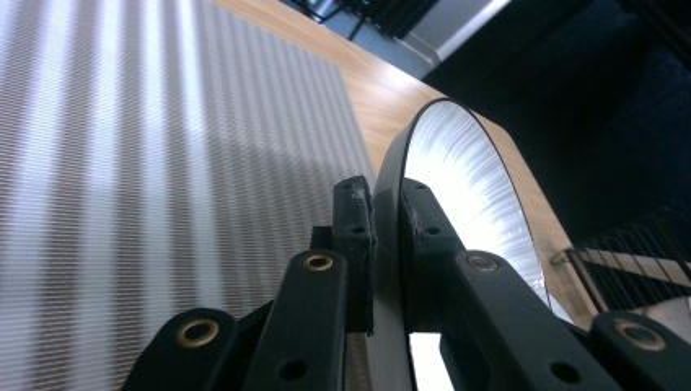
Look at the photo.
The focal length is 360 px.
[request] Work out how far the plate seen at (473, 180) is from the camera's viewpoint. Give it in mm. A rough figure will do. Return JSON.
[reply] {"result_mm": 201}
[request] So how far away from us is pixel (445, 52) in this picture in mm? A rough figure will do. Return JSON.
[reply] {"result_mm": 2790}
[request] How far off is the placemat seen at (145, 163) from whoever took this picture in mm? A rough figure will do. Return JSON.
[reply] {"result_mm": 178}
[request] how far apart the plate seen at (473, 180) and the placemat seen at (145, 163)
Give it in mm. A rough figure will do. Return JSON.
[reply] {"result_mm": 175}
